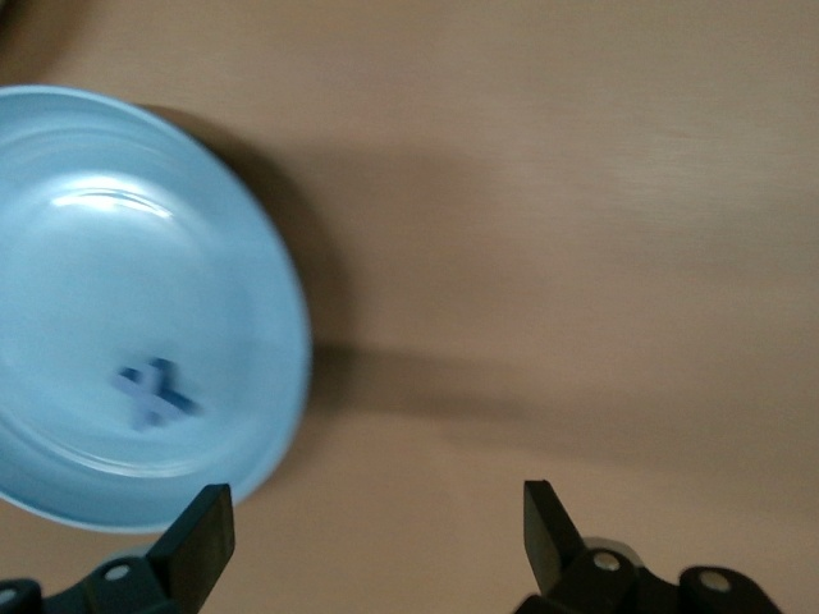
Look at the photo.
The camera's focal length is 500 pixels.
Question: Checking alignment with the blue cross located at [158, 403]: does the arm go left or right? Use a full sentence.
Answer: Relative to the end effector, the blue cross located at [158, 403] falls on the left.

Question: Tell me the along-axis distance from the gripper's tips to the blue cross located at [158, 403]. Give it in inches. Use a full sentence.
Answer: Along the gripper's pointing direction, the blue cross located at [158, 403] lies ahead of the fingertips by 2.6 in.

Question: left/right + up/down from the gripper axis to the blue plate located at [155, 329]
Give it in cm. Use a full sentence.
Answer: The alignment correction needed for the blue plate located at [155, 329] in the gripper's frame is 10.6 cm left and 4.3 cm up.

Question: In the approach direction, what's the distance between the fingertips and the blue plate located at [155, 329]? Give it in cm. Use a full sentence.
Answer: Counting only the direction the gripper points, the blue plate located at [155, 329] is ahead of the jaw tips by 6.8 cm.

